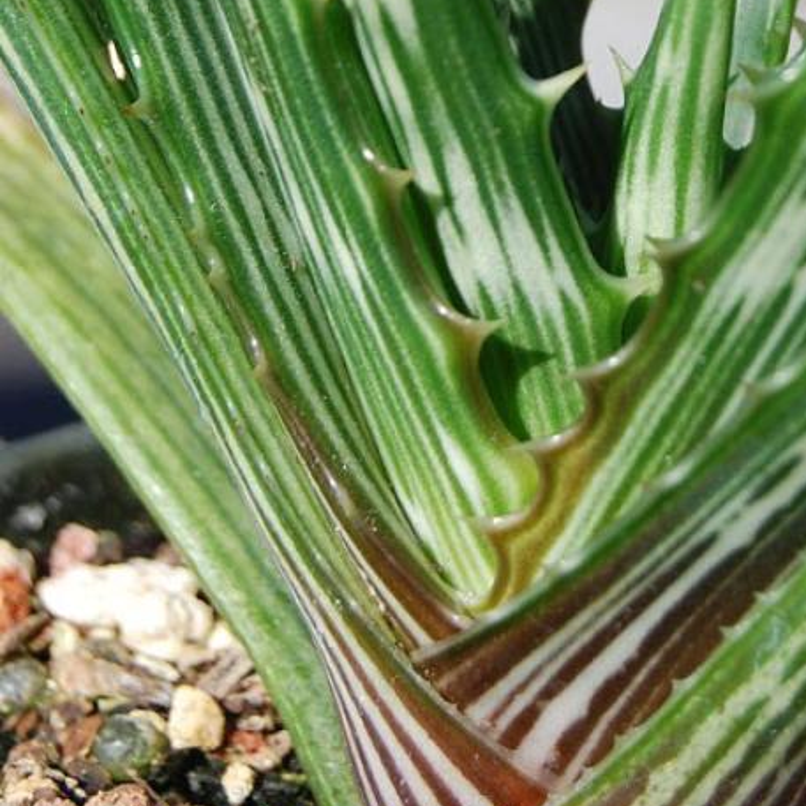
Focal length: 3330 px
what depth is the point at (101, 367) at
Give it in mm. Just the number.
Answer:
221
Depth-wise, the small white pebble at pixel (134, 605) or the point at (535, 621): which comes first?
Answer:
point at (535, 621)
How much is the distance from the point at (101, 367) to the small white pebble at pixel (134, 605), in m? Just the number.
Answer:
0.031
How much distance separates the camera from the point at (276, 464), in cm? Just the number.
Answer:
20.0
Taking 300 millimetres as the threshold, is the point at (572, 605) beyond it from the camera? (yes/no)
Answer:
no
